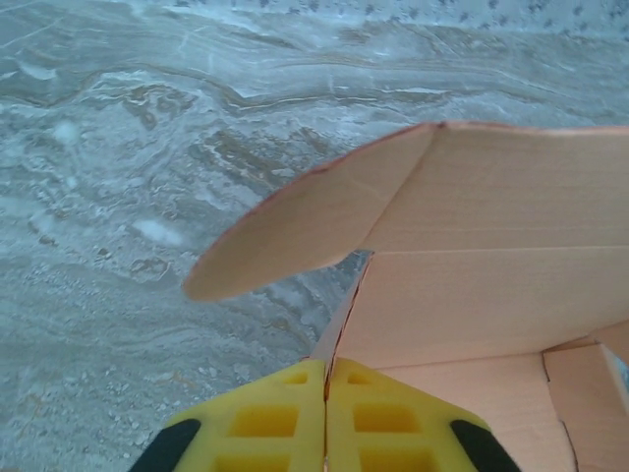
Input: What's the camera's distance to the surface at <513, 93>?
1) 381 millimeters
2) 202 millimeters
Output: 1
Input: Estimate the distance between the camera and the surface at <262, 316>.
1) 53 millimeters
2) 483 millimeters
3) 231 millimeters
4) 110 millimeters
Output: 3
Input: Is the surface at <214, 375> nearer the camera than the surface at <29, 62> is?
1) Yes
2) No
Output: 1
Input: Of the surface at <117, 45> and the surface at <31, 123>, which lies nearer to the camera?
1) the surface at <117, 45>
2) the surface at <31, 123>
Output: 2
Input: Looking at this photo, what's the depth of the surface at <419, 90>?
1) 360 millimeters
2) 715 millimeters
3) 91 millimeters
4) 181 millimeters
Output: 1
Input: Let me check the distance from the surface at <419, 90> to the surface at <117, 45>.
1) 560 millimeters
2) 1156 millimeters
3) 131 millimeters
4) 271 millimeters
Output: 4
